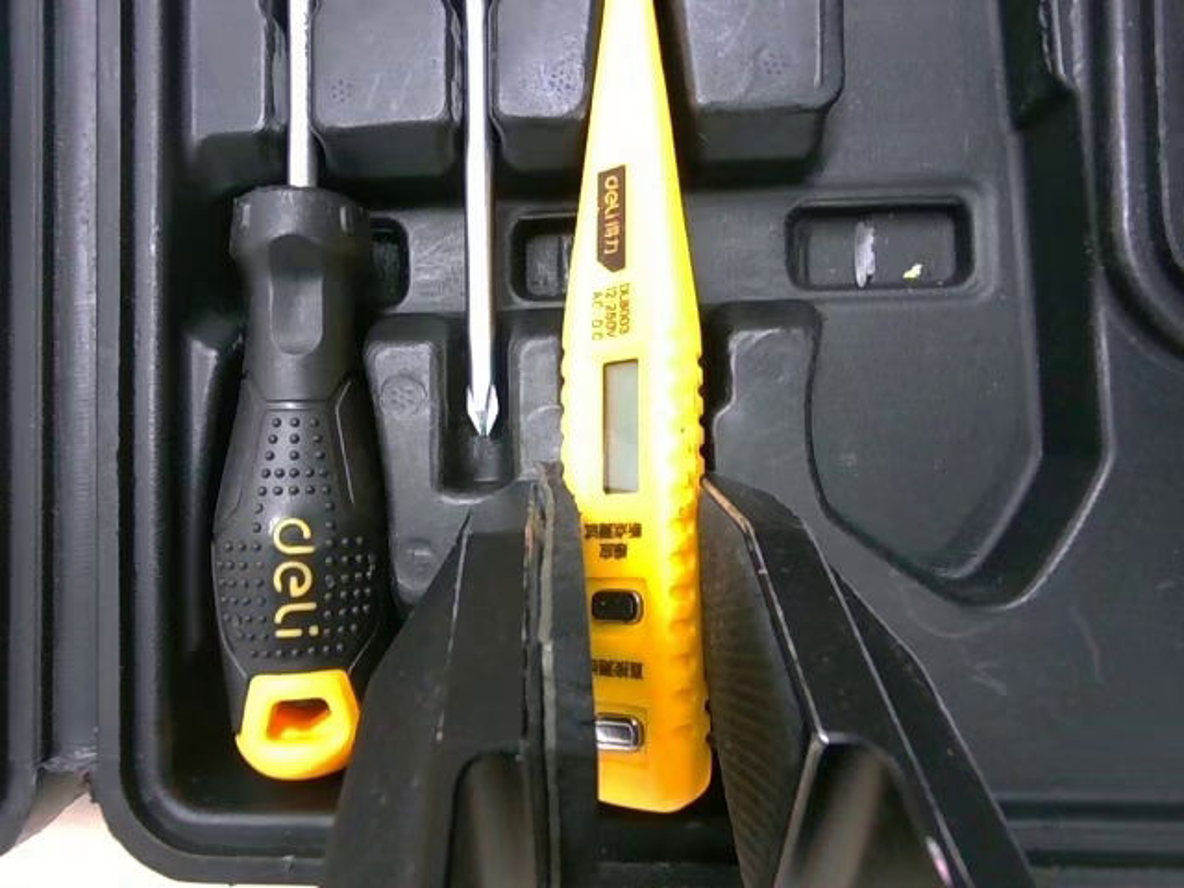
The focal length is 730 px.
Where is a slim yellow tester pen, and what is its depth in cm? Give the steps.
Location: (629, 296)
Opposite edges: (564, 408), (704, 405)
Span in the image = √((704 - 564)² + (408 - 405)²) = 140 px
Physical span ≈ 1.8 cm
Depth = focal length · physical span / span in the image = 730 · 1.8 / 140 = 9.4 cm
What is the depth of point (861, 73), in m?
0.108
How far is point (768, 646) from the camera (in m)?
0.065
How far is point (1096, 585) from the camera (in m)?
0.101
